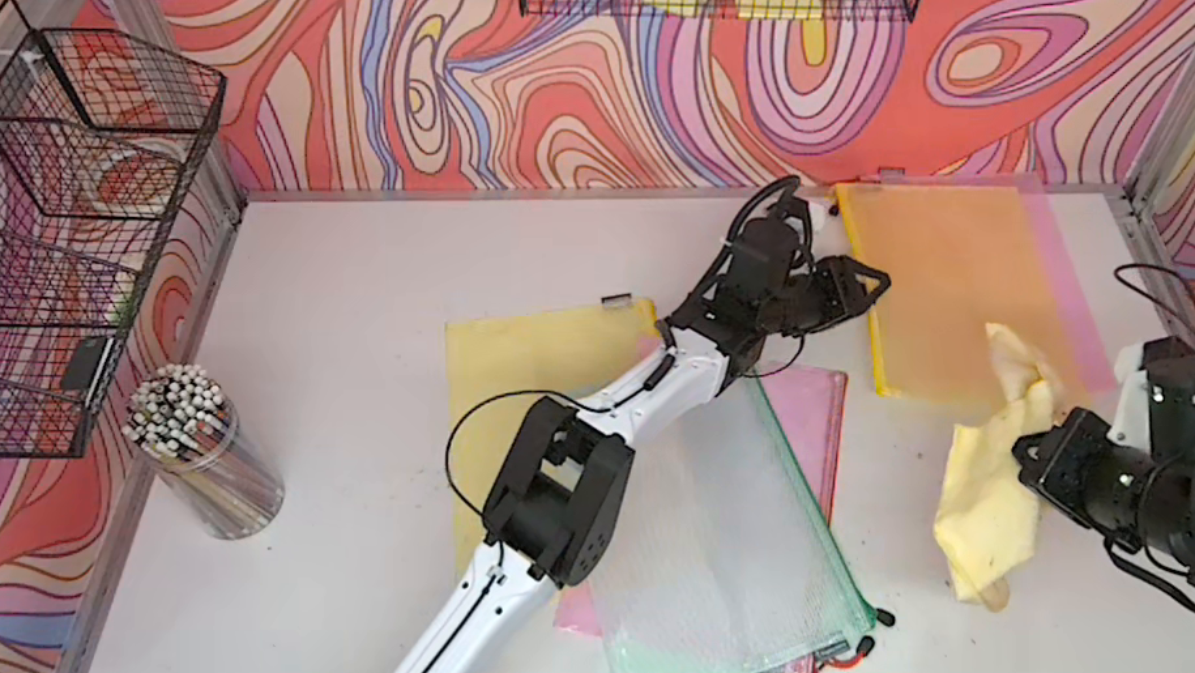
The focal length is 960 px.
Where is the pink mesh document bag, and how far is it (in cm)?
(1097, 358), 107.6 cm
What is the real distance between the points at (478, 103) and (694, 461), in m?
0.512
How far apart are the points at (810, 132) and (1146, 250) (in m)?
0.452
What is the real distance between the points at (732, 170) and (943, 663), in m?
0.645
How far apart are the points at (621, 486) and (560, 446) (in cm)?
6.8
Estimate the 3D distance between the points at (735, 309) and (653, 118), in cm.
35.0
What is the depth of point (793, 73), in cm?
114.8
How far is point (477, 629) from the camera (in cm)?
71.7
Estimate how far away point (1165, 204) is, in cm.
123.6
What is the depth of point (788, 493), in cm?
96.2
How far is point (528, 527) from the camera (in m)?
0.753
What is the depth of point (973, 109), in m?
1.177
